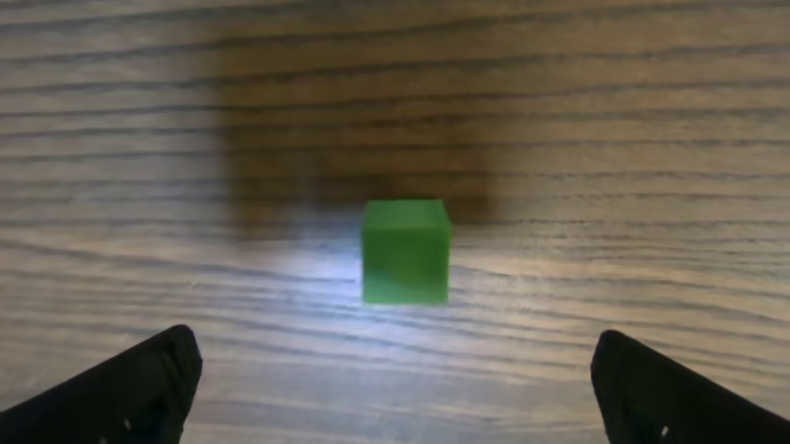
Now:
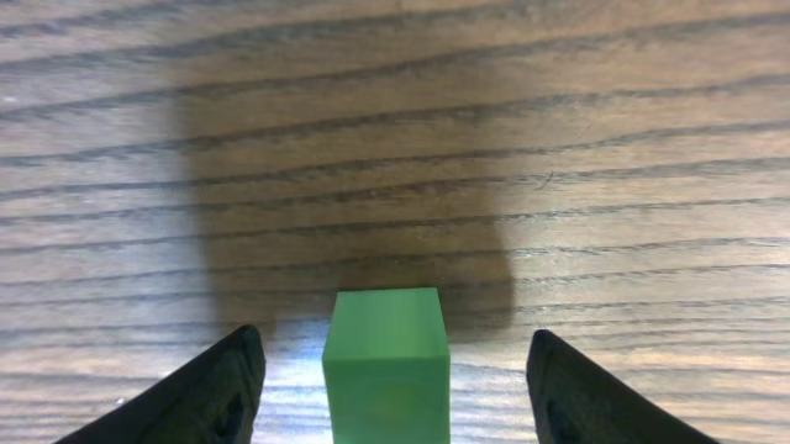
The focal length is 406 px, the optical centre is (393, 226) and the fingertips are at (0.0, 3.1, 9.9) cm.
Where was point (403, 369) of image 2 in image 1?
[415, 237]
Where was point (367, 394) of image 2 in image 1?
[389, 256]
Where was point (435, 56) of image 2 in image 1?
[445, 21]
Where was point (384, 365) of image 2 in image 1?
[402, 234]
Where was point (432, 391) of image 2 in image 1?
[435, 255]
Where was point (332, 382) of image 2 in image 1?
[365, 246]
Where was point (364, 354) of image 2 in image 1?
[391, 225]
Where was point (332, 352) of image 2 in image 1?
[370, 224]
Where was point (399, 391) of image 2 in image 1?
[411, 255]
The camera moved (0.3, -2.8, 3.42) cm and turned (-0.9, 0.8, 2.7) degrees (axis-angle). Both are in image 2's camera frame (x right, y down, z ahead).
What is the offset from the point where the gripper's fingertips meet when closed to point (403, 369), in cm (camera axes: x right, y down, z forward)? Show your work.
Match in image 1: (415, 237)
Lens distortion: small
Corrected for the turn = (415, 237) rotated by (0.9, -0.8, -2.7) degrees = (410, 230)
Disparity in y = 230 − 369 = -139 px
Pixels from centre = 230 − 226 = 4 px
Depth = (focal length × move down − pixels from centre × move ahead) ÷ disparity = (406 × (-2.8) − 4 × 3.42) ÷ (-139) = (-1136.8 − 13.68) ÷ (-139) = -1150.48 ÷ (-139) = 8.3 cm
Right of the camera = (x − centre x) × depth ÷ focal length = (403 − 393) × 8.3 ÷ 406 = 0.2 cm
Down from the camera = (y − centre y) × depth ÷ focal length = (369 − 226) × 8.3 ÷ 406 = 2.9 cm
From the fingertips = (right, down, depth) − fingertips = (0.2, 2.9, 8.3) − (0.0, 3.1, 9.9) = (0.2, -0.2, -1.6) cm
Is that point where the fingertips would close? yes
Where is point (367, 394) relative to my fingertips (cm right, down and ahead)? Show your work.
Match in image 1: (389, 256)
Lens distortion: small
Corrected for the turn = (389, 256) rotated by (0.9, -0.8, -2.7) degrees = (385, 250)
Disparity in y = 250 − 394 = -144 px
Pixels from centre = 250 − 226 = 24 px
Depth = (focal length × move down − pixels from centre × move ahead) ÷ disparity = (406 × (-2.8) − 24 × 3.42) ÷ (-144) = (-1136.8 − 82.08) ÷ (-144) = -1218.88 ÷ (-144) = 8.5 cm
Right of the camera = (x − centre x) × depth ÷ focal length = (367 − 393) × 8.5 ÷ 406 = -0.5 cm
Down from the camera = (y − centre y) × depth ÷ focal length = (394 − 226) × 8.5 ÷ 406 = 3.5 cm
From the fingertips = (right, down, depth) − fingertips = (-0.5, 3.5, 8.5) − (0.0, 3.1, 9.9) = (-0.5, 0.4, -1.4) cm
Is that point where the fingertips would close? yes
